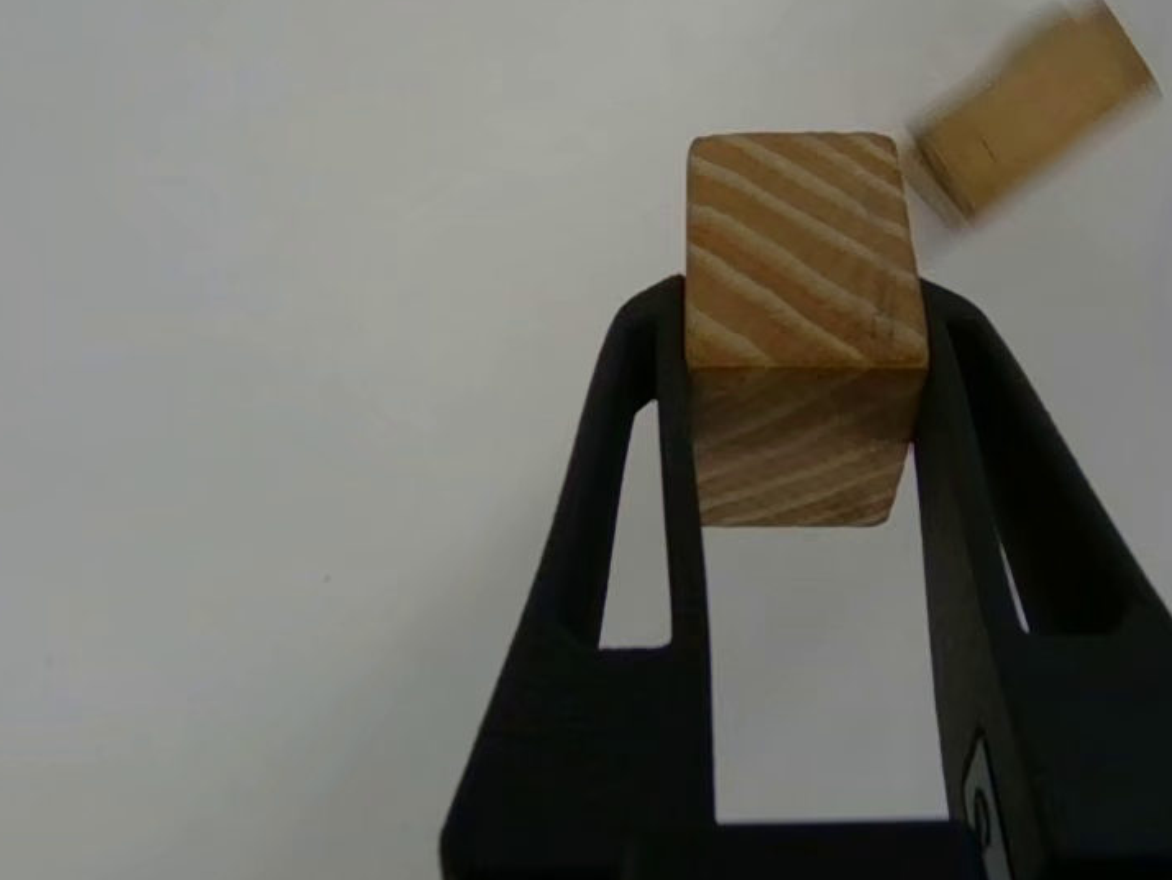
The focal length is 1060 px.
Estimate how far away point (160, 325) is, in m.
0.321
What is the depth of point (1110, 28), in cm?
28.6
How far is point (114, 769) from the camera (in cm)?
34.1
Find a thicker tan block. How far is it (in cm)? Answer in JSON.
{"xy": [803, 299], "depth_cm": 11.3}
